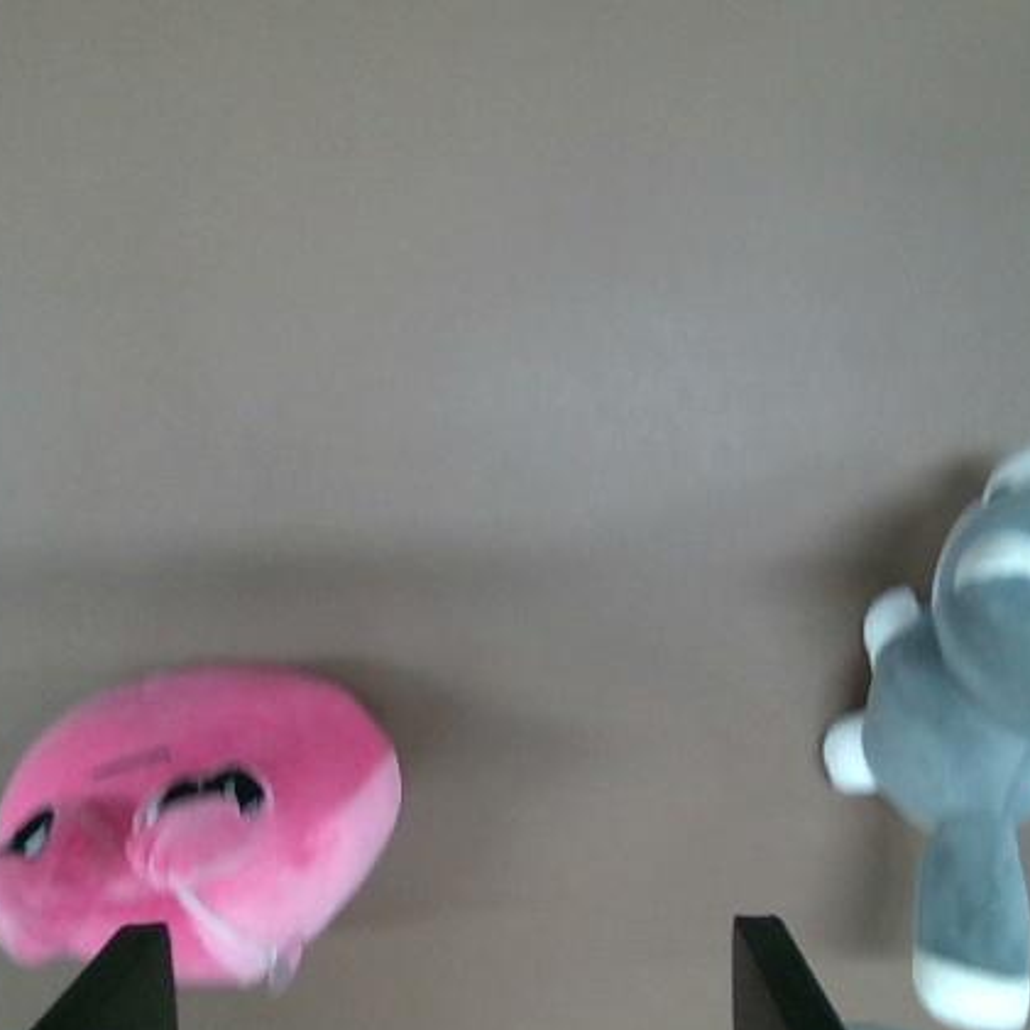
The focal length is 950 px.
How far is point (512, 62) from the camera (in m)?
0.474
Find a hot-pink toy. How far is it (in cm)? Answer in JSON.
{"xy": [214, 801], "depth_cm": 34.7}
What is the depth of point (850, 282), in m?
0.489
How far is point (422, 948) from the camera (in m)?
0.540
